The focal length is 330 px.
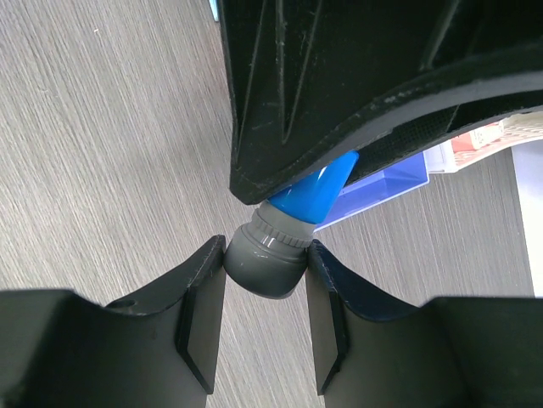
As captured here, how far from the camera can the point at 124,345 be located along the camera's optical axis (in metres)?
0.051

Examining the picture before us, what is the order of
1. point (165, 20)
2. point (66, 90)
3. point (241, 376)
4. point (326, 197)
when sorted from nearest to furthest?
point (326, 197)
point (66, 90)
point (165, 20)
point (241, 376)

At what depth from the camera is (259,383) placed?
1.250 feet

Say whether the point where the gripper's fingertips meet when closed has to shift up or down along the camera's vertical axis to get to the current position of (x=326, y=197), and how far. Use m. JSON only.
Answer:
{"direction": "up", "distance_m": 0.020}

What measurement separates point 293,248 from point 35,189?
272mm

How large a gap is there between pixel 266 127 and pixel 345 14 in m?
0.040

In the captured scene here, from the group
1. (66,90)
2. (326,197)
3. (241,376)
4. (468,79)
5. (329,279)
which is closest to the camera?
(468,79)

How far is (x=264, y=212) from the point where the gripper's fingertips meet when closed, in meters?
0.030

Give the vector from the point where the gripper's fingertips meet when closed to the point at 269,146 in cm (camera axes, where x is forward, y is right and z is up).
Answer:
(-4.6, 0.2, 3.6)

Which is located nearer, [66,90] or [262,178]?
[262,178]

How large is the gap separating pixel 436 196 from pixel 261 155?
0.428m

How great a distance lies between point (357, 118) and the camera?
0.070m

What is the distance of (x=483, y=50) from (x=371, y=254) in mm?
400

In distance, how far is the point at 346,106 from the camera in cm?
7.5

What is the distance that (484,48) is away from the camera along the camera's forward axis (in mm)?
51

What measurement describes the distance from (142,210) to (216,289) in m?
0.231

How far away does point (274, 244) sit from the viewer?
121 millimetres

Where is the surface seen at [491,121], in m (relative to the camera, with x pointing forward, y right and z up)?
(0.107, 0.071, 0.026)

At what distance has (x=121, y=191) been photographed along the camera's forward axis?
1.027ft

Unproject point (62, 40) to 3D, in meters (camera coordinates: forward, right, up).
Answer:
(0.287, -0.184, 0.142)

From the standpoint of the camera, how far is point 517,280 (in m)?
0.547

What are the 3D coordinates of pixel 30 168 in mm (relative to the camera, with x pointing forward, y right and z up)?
(284, -209, 30)

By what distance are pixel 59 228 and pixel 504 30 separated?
1.107 feet

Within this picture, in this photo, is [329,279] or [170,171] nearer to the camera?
[329,279]

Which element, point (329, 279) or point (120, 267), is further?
point (120, 267)

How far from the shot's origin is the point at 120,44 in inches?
11.98

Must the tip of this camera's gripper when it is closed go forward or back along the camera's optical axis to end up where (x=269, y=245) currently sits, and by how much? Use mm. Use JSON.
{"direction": "back", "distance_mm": 29}
